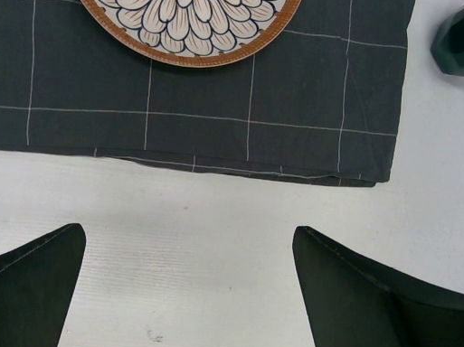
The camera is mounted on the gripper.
- left or right the cloth at (19, 72): Left.
- jaw tip to the plate at (192, 18) distance: 23.1 cm.
- the cloth at (19, 72) camera range: 28.6 cm.
